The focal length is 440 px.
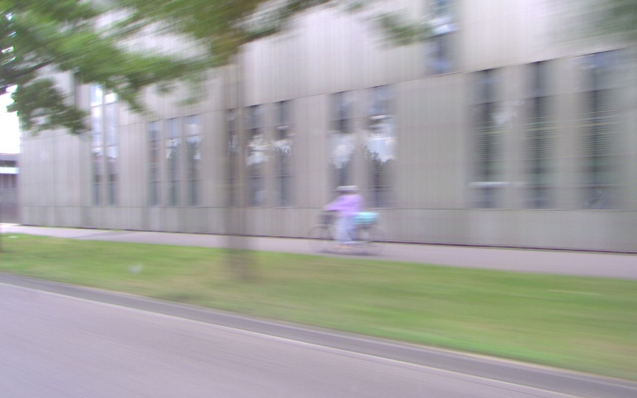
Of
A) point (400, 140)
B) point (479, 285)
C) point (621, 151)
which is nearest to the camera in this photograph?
point (479, 285)

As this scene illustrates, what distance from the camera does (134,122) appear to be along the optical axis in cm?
2138

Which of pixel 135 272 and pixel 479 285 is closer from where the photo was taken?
pixel 479 285

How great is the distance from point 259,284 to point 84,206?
20.0 m

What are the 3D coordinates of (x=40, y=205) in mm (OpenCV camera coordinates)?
(-15889, 372, 26908)

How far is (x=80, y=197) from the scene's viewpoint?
79.8 ft

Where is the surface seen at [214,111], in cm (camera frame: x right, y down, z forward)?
(-410, -337, 1816)

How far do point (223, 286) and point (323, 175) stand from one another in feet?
27.3

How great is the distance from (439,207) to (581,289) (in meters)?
5.92

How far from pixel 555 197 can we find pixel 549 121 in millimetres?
1901

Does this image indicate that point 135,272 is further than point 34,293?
Yes

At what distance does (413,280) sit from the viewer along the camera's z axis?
26.1ft

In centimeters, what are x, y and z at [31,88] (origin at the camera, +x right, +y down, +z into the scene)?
(-949, -354, 1564)

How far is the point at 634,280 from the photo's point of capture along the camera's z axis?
710 centimetres

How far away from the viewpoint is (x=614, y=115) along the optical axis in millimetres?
9907

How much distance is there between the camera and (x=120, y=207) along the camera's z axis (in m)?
22.1

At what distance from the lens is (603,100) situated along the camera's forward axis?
400 inches

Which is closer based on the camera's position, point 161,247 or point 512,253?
point 512,253

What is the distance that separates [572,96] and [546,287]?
18.7 feet

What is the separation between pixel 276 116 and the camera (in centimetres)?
1626

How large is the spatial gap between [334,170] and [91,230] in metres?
13.5

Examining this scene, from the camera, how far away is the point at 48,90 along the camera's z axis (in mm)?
16445

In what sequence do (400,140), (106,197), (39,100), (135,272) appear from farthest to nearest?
(106,197), (39,100), (400,140), (135,272)
